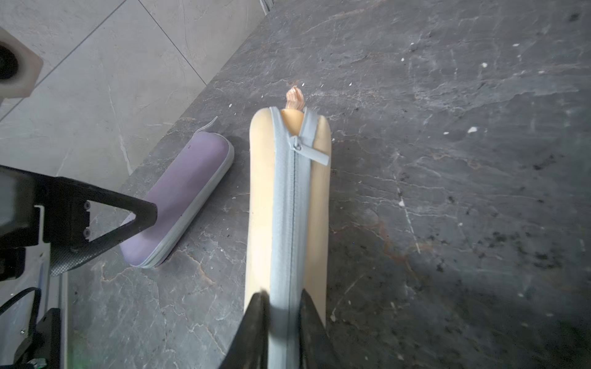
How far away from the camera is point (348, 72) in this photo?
0.26 m

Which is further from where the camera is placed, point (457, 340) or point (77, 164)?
point (77, 164)

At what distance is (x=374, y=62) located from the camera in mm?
250

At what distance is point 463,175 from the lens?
15.1 cm

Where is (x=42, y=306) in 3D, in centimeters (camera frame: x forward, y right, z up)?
(31.8, -37.4, -17.5)

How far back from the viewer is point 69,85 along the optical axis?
0.39 meters

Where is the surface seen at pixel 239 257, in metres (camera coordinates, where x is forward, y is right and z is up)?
(0.206, -0.045, -0.068)

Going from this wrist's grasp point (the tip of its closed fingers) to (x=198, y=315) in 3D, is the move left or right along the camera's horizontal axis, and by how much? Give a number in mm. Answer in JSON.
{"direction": "left", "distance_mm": 82}

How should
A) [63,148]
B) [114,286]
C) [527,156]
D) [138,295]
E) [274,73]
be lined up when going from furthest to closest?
[63,148], [274,73], [114,286], [138,295], [527,156]

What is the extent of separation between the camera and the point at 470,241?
132mm

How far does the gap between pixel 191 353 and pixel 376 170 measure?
222 millimetres

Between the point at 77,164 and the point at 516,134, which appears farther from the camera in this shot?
the point at 77,164

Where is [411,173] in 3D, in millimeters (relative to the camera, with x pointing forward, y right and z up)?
(168, 104, 9)

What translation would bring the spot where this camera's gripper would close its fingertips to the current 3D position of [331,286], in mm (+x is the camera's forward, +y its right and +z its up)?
(61, 35, -21)

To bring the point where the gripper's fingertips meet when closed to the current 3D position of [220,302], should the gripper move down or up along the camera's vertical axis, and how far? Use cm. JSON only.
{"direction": "down", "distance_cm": 5.1}

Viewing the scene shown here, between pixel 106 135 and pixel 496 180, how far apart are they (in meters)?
0.62

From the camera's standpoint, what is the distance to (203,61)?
518 millimetres

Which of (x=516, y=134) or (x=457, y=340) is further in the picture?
(x=516, y=134)

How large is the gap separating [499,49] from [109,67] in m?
0.60

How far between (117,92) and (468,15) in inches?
23.09

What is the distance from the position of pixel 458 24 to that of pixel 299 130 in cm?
25.0

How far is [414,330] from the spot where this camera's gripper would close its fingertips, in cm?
8.9

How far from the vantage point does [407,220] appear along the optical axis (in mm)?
154

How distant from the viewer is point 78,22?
1.201ft

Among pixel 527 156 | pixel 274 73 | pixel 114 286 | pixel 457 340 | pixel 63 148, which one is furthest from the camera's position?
pixel 63 148

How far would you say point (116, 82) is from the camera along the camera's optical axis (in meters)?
0.43

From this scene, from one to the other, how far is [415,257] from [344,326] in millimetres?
65
